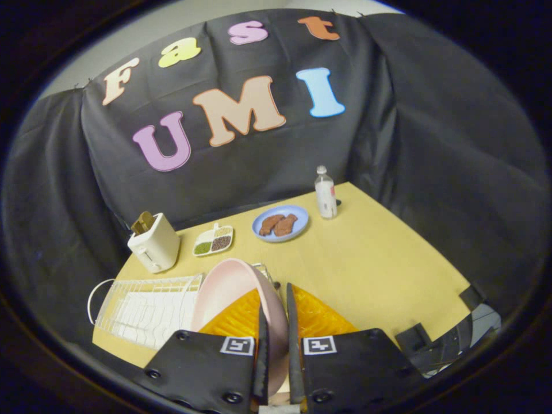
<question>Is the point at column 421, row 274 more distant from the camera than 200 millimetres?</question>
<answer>Yep</answer>
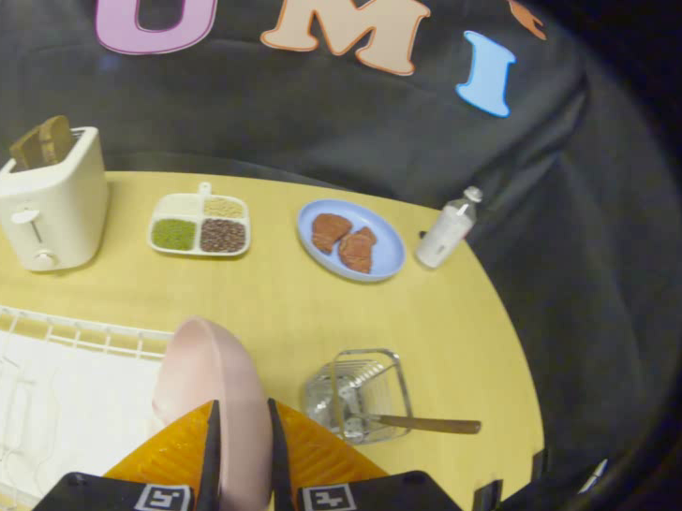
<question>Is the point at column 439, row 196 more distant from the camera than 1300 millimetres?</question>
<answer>Nope</answer>
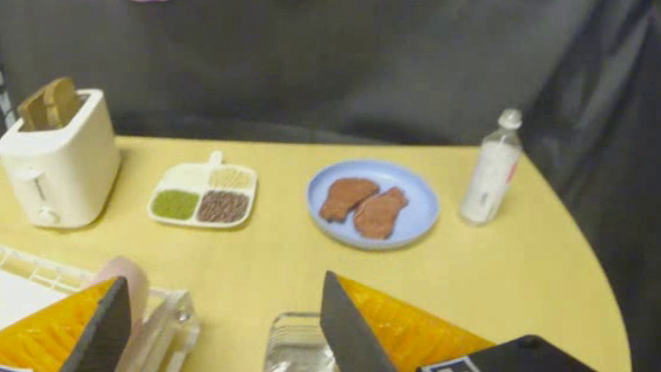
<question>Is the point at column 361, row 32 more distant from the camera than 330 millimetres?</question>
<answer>Yep</answer>
